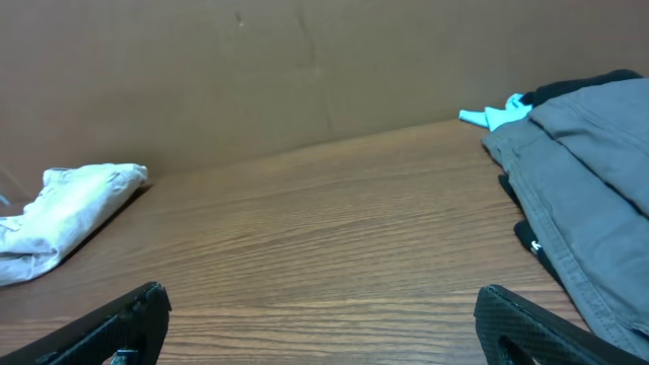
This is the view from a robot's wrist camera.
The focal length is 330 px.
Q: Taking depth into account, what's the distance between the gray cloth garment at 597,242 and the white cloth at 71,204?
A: 71.0 cm
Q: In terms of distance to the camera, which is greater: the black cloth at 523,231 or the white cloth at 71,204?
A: the white cloth
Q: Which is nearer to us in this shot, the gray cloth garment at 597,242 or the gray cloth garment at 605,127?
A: the gray cloth garment at 597,242
